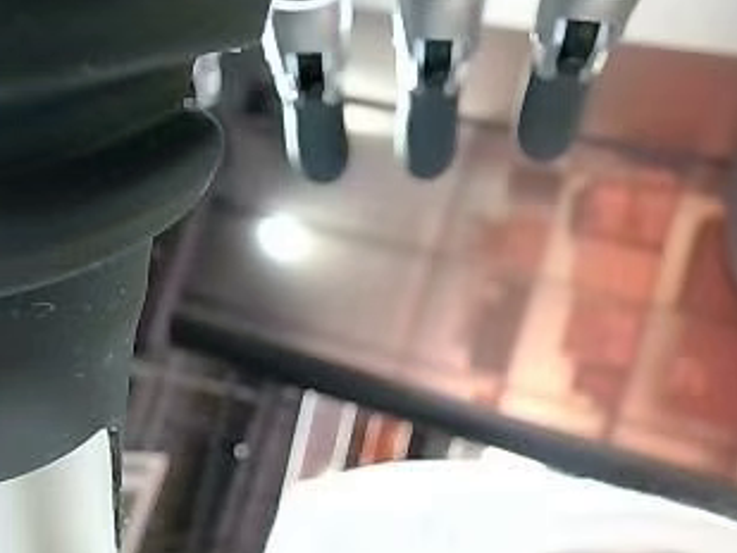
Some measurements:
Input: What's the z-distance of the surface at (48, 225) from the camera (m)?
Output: Looks like 0.055m.
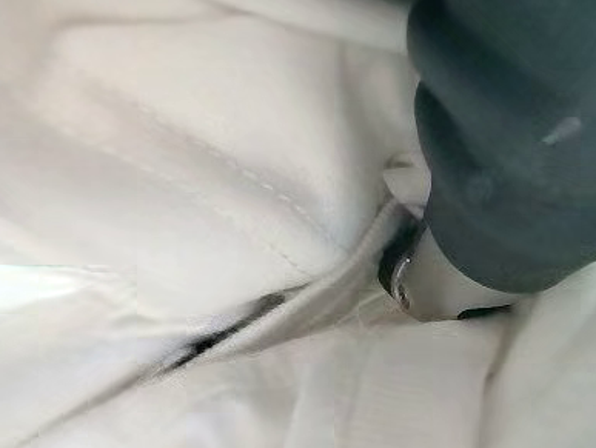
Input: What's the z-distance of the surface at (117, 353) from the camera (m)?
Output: Looks like 0.092m.
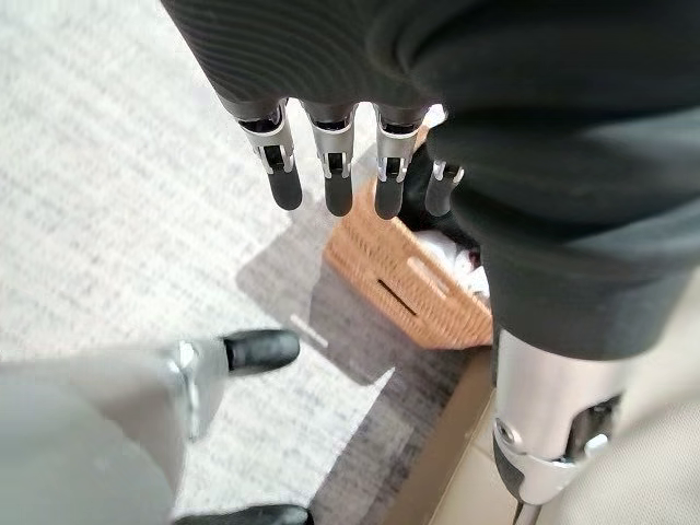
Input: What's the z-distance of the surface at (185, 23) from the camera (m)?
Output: Looks like 0.068m.
